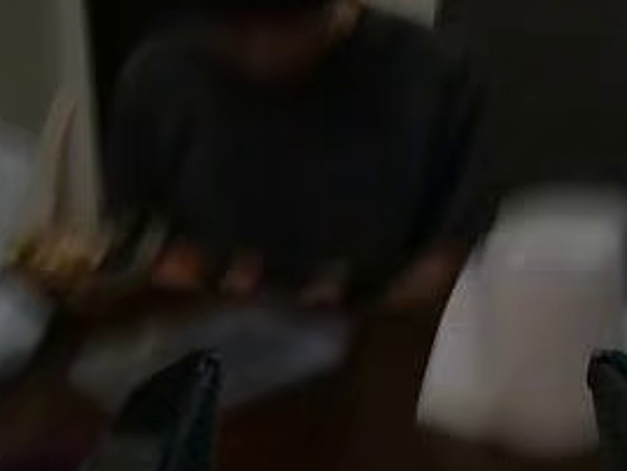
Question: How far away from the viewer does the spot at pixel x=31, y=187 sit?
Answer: 25.6in.

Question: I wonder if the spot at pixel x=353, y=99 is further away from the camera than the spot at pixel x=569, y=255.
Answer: Yes.

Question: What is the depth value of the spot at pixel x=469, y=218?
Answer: 41.3in.

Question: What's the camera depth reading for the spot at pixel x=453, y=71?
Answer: 40.2in.

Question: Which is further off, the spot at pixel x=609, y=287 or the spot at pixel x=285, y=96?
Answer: The spot at pixel x=285, y=96.

